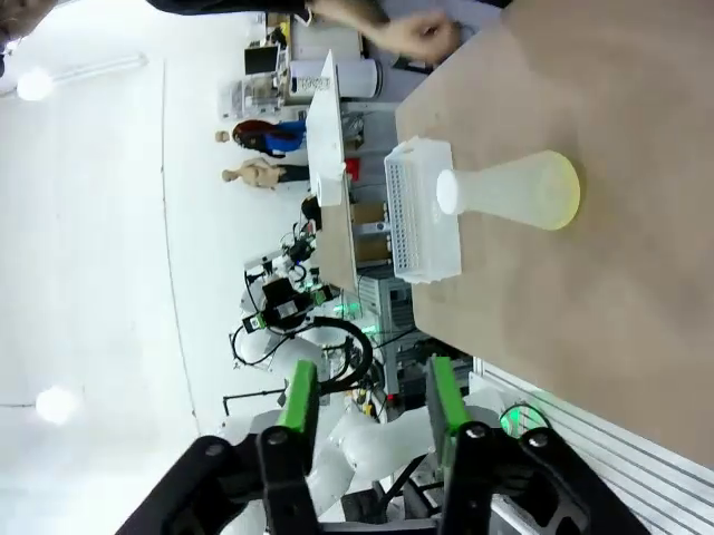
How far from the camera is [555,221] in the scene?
0.48m

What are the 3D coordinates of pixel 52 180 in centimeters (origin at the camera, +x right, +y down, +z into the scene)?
(-378.5, -115.2, 382.8)

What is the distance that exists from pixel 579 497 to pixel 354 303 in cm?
236.9

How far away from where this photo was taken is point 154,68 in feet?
13.73

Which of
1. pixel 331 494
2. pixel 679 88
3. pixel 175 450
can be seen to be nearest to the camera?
pixel 679 88

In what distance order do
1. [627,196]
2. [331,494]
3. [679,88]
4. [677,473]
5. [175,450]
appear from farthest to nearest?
[175,450] → [331,494] → [677,473] → [627,196] → [679,88]

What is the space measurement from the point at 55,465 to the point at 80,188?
11.014ft

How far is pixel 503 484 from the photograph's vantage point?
0.10 m

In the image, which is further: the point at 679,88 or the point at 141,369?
the point at 141,369

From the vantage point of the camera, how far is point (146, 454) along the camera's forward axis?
13.391 feet

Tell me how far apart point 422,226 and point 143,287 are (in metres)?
4.28

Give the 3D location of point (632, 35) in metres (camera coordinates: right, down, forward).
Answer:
(0.289, -0.255, 0.306)

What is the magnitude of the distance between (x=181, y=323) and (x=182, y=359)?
433mm

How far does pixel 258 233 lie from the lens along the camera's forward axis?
185.56 inches

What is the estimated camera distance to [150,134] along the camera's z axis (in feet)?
13.84

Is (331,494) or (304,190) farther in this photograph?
(304,190)

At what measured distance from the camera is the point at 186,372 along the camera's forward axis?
14.570 feet

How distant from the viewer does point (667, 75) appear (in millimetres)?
279

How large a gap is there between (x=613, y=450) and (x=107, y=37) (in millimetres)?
6096

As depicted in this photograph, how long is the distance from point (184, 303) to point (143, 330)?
24.22 inches

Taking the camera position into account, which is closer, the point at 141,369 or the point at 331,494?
the point at 331,494

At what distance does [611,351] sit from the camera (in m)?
0.41

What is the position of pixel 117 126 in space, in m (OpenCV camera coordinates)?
(-2.983, -1.804, 4.082)
